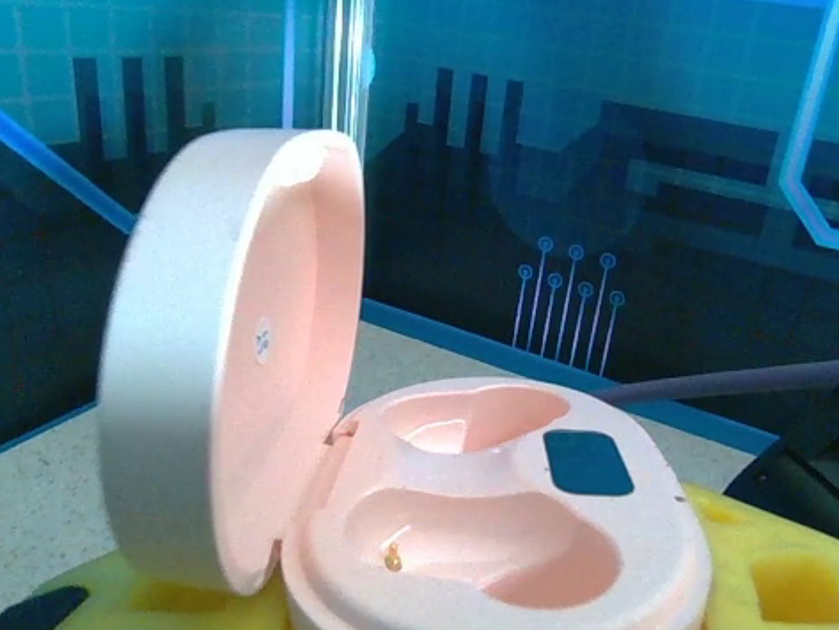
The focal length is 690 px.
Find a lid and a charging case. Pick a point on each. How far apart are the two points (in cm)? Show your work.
Lid: pixel (192, 425), depth ≈ 5.5 cm
Charging case: pixel (469, 535), depth ≈ 7.3 cm
Gap across the image ≈ 2.7 cm
Depth gap = 7.3 - 5.5 = 1.8 cm
Distance = sqrt(gap across the image^2 + depth gap^2) = sqrt(2.7^2 + 1.8^2) = 3.2 cm
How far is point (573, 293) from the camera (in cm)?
77.5
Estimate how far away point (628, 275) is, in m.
0.740
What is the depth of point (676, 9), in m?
0.648
